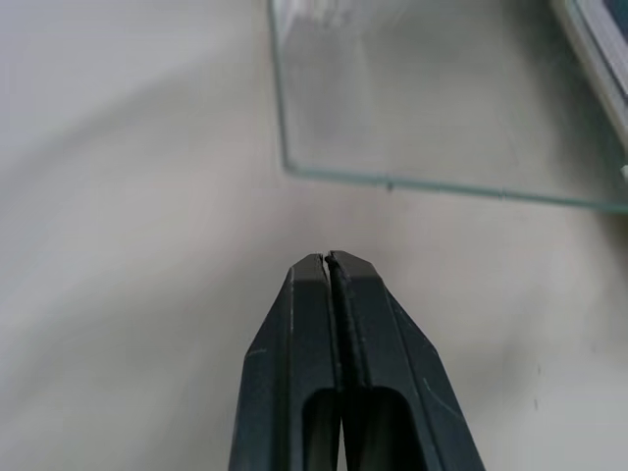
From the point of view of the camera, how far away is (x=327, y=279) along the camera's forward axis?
0.08 meters

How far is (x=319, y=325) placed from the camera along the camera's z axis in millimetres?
66

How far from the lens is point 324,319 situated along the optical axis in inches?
2.64

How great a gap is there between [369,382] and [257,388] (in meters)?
0.02

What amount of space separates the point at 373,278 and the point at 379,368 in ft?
0.07

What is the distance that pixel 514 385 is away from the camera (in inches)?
4.34

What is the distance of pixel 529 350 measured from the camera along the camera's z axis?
4.66 inches

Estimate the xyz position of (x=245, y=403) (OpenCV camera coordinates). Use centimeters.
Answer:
(-1.0, 2.5, 5.8)

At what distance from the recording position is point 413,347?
6.4cm

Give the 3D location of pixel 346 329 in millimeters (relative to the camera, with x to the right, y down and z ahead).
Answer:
(6, 16, 66)

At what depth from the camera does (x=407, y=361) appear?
0.06 metres

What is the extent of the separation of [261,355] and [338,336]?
0.044ft

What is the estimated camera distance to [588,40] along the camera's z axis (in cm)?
14.0

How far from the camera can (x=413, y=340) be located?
6.5 centimetres

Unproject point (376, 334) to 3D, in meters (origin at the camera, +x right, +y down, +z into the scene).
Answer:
(0.011, 0.016, 0.064)
